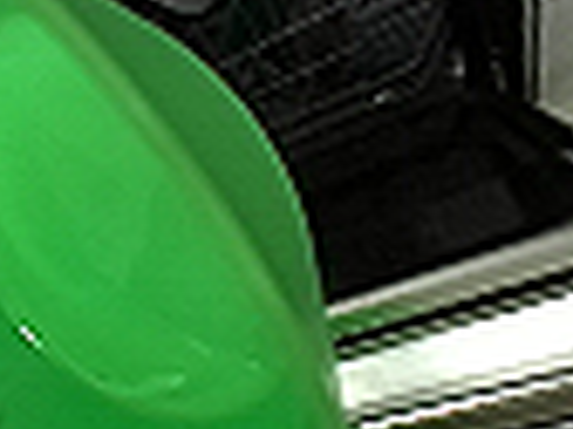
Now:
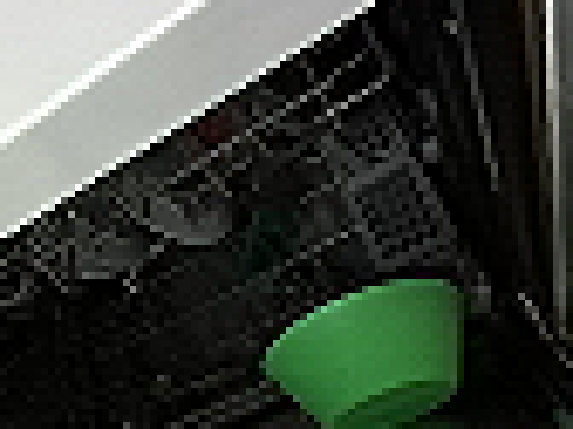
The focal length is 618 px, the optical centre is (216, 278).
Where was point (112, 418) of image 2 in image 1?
hidden
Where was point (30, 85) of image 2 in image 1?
out of view
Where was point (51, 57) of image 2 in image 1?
out of view
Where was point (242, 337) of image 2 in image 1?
hidden
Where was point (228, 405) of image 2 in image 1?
hidden
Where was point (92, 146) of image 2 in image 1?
out of view
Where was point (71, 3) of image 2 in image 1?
out of view
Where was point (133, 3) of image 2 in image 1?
out of view
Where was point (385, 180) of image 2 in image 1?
out of view
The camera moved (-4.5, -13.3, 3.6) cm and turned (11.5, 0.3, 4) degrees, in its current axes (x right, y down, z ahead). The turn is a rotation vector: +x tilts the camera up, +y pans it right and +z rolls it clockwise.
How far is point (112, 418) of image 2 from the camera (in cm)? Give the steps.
In image 1: hidden, so can't triangulate
Estimated depth ≈ 87.8 cm
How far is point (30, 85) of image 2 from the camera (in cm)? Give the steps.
In image 1: out of view, so can't triangulate
Estimated depth ≈ 17.0 cm
